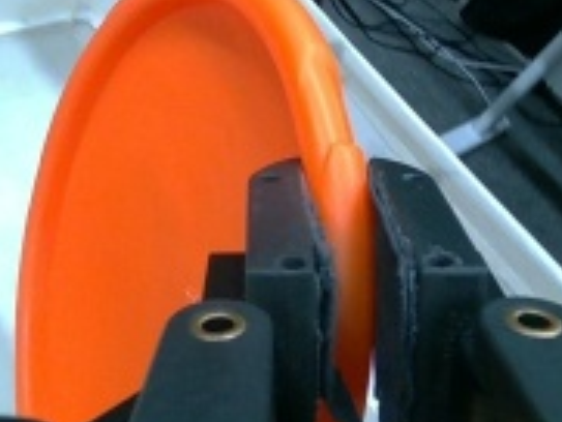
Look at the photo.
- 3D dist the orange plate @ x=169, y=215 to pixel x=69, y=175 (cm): 6
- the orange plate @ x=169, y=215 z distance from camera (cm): 19
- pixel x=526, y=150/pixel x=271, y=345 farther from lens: pixel x=526, y=150
